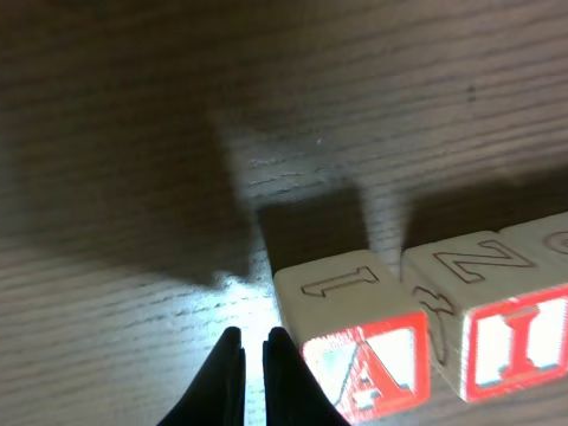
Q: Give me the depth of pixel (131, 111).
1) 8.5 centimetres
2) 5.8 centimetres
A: 1)
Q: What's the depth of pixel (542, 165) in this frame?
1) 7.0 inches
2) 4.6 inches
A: 2)
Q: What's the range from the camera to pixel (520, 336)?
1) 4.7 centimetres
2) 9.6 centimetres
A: 2)
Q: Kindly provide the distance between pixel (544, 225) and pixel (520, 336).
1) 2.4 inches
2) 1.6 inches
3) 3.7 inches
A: 2)
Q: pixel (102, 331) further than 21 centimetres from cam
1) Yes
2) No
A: 2)
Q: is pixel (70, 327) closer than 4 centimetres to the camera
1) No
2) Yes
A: 1)
